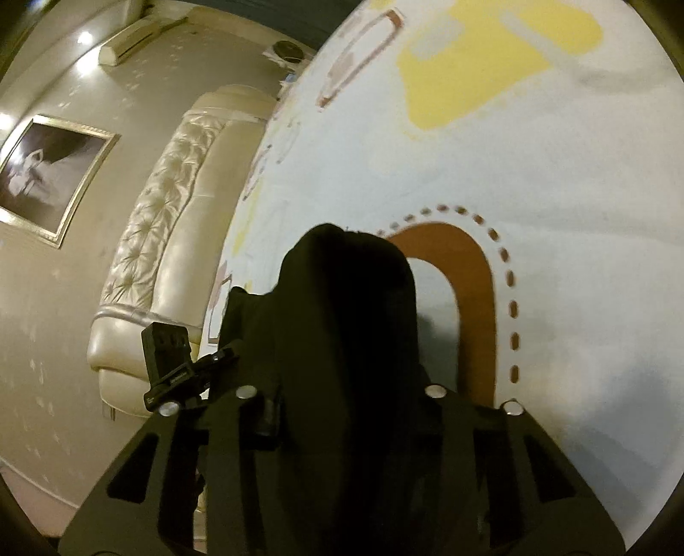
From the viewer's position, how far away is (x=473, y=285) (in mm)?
107

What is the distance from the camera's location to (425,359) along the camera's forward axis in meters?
0.118

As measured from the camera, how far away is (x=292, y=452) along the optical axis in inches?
2.58

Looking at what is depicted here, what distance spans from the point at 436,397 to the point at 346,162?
0.244 metres

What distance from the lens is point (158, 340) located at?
262 millimetres

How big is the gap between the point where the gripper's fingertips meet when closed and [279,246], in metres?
0.268

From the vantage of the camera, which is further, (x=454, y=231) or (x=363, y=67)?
(x=363, y=67)

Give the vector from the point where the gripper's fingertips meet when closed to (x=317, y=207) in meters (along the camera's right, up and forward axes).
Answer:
(-0.030, 0.112, 0.156)

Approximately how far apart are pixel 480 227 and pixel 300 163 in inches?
14.74

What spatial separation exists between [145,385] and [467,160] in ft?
3.936

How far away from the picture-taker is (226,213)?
113.1 cm

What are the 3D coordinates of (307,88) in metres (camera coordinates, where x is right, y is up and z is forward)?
(-0.119, 0.615, 0.702)

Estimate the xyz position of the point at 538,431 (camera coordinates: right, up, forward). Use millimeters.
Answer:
(58, -46, 52)

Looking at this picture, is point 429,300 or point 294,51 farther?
point 294,51

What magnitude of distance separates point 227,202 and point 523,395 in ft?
4.274

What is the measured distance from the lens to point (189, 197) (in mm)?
1092

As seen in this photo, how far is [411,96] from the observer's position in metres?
0.188

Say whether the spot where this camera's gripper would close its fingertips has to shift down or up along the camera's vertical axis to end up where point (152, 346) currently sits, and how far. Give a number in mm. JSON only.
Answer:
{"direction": "down", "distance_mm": 48}

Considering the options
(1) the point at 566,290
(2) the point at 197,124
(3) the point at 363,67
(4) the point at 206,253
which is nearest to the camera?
(1) the point at 566,290

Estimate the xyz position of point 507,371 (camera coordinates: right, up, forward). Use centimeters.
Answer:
(6.2, -3.6, 8.2)

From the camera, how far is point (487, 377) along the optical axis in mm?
88

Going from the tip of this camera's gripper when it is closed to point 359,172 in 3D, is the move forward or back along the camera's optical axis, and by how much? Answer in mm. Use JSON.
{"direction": "forward", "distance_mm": 98}

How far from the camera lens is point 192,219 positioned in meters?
1.059

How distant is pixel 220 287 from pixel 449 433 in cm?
89.7

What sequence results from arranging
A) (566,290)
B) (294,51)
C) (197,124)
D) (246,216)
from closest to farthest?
(566,290) → (246,216) → (197,124) → (294,51)

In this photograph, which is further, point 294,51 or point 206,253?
point 294,51

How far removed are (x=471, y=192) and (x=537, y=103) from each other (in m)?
0.067
